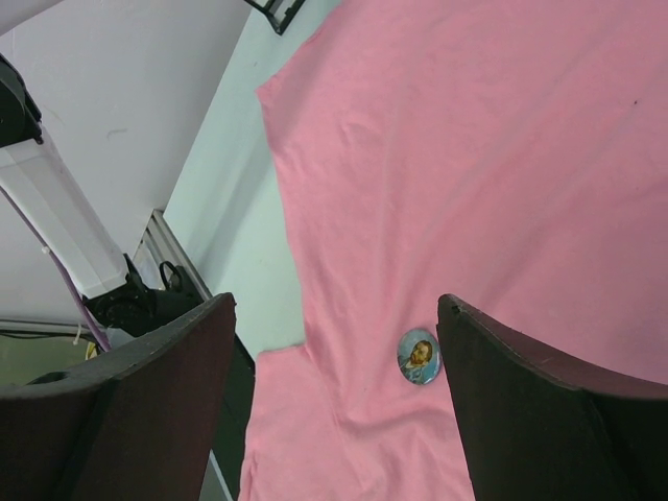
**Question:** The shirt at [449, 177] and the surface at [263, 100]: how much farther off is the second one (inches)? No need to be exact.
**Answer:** 10

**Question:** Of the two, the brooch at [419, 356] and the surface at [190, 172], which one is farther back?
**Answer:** surface at [190, 172]

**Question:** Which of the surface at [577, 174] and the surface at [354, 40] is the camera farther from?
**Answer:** surface at [354, 40]

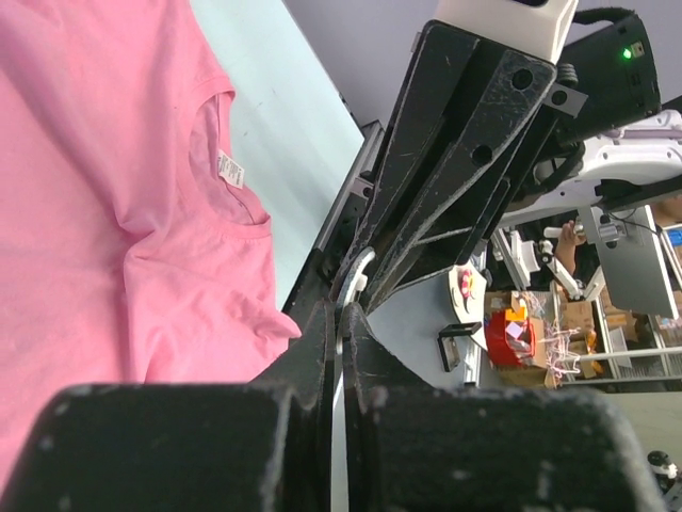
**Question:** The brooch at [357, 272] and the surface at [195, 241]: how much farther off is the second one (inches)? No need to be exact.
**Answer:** 10

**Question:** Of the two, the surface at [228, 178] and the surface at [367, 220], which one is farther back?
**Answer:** surface at [228, 178]

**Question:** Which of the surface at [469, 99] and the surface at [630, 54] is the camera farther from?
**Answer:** surface at [630, 54]

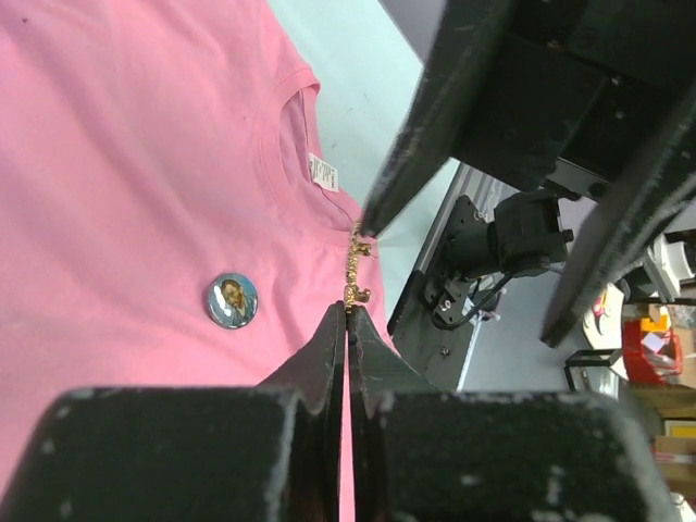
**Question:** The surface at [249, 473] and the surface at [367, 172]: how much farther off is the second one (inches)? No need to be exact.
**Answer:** 18

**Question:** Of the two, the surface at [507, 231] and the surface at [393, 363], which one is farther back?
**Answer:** surface at [507, 231]

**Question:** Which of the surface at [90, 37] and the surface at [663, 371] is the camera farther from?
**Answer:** surface at [663, 371]

